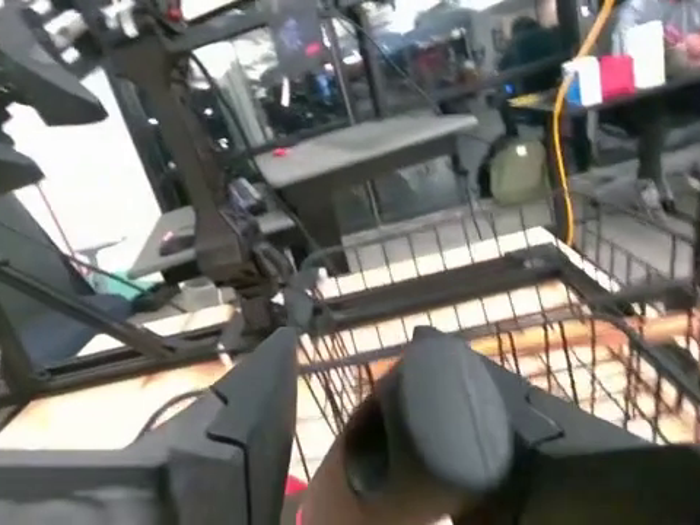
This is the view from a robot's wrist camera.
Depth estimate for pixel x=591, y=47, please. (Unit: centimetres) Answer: 209 cm
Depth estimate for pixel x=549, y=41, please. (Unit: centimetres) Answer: 333 cm
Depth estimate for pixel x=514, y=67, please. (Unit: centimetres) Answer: 340 cm
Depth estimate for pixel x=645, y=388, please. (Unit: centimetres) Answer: 38 cm
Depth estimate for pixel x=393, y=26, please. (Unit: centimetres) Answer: 335 cm
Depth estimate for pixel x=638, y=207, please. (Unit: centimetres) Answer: 289 cm
